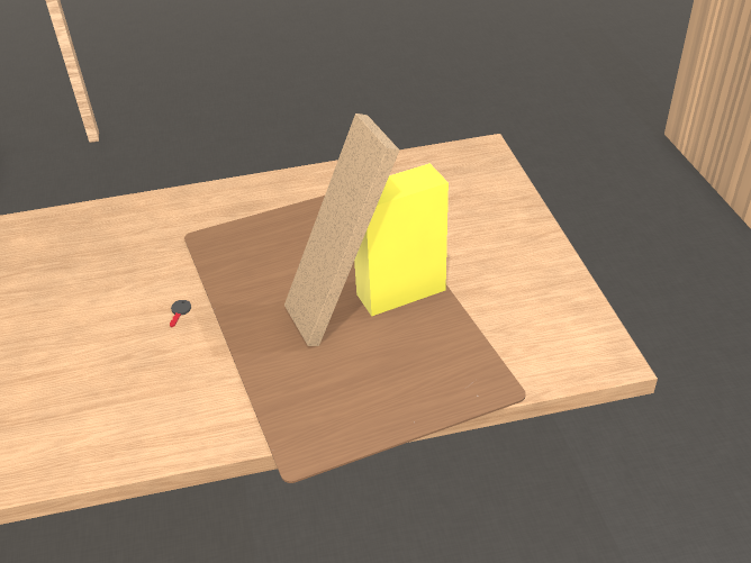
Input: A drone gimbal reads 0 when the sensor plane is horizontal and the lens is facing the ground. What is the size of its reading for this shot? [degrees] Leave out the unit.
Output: 49
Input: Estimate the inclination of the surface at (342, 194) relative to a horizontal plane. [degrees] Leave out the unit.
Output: 65
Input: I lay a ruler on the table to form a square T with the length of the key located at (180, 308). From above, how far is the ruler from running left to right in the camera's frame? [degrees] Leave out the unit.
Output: 14
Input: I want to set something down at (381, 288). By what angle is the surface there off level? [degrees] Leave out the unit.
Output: 90
